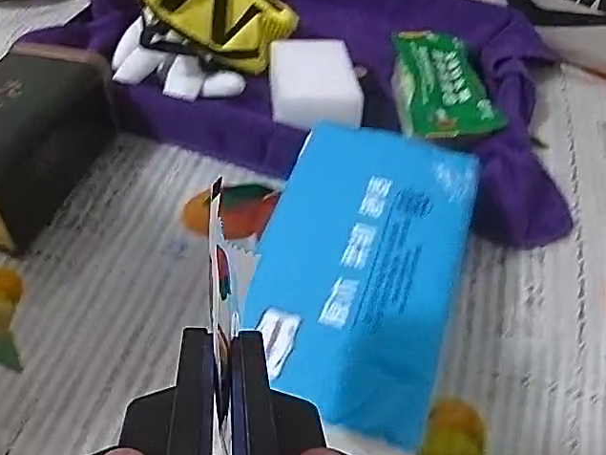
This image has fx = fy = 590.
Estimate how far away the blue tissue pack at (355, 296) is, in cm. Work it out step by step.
True size: about 8.0 cm
Edge pixels: (254, 273), (448, 319)
Size in pixels = sqrt((448 - 254)^2 + (319 - 273)^2) = 199 px
Depth = focal length * true size / size in pixels = 590 * 8.0 / 199 = 23.7 cm
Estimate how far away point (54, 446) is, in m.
0.245
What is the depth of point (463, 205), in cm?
24.9
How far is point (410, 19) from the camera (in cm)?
43.7
